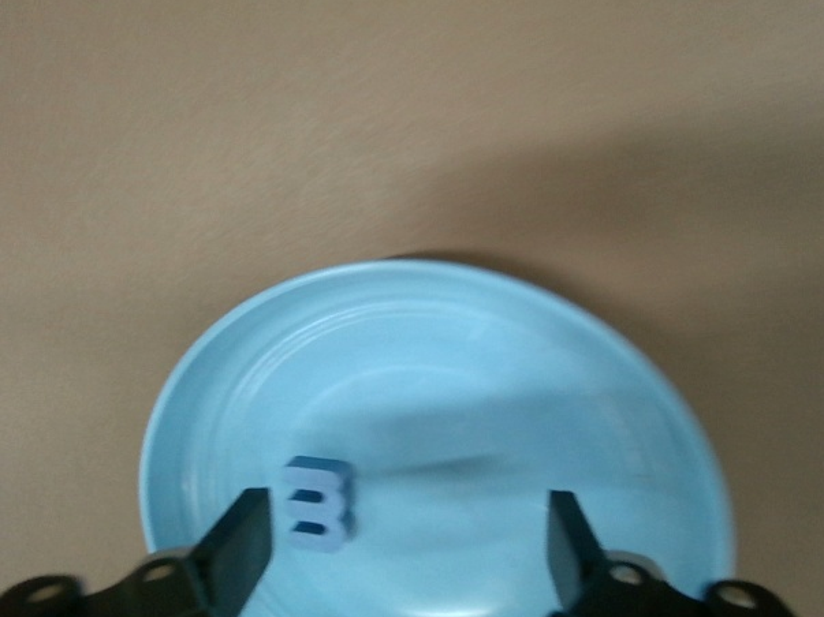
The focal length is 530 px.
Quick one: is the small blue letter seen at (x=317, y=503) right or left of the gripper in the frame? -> Left
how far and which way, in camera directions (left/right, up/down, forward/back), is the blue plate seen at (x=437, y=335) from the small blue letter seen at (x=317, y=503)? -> Right by 0.045 m; up by 0.063 m; back by 0.018 m
